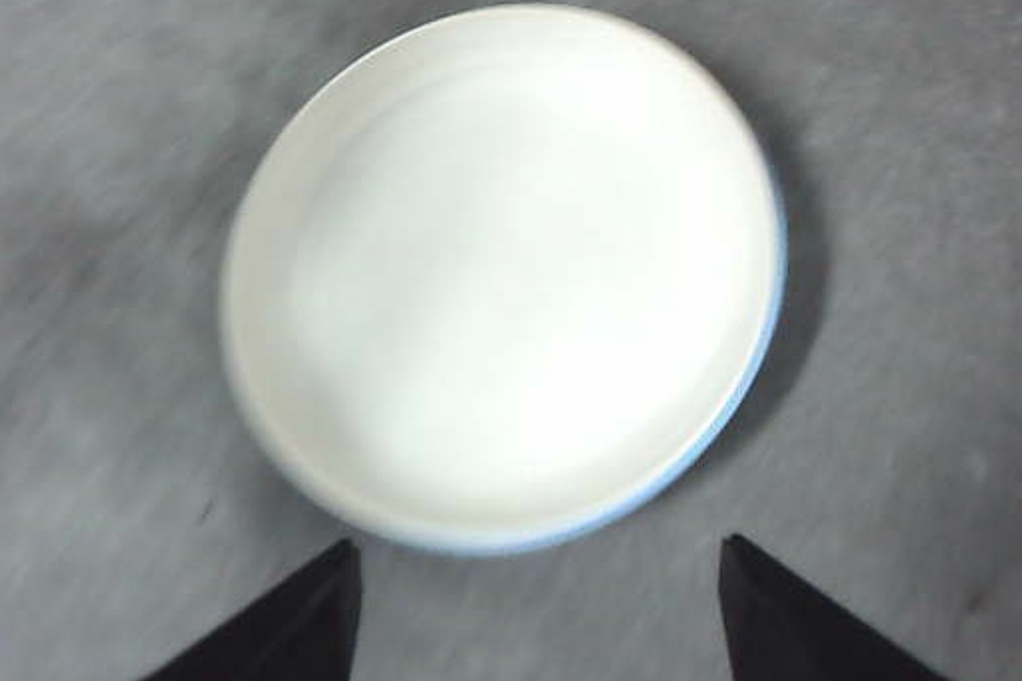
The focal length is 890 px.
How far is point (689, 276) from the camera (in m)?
0.311
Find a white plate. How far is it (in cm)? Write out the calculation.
Pixel: (505, 267)
Edge pixels: (299, 483), (707, 74)
Span in the image = √((707 - 299)² + (483 - 74)²) = 578 px
Actual span ≈ 20.1 cm
Distance = focal length · actual span / span in the image = 890 · 20.1 / 578 = 30.9 cm
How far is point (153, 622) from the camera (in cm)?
35.4
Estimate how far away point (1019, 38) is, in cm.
30.8
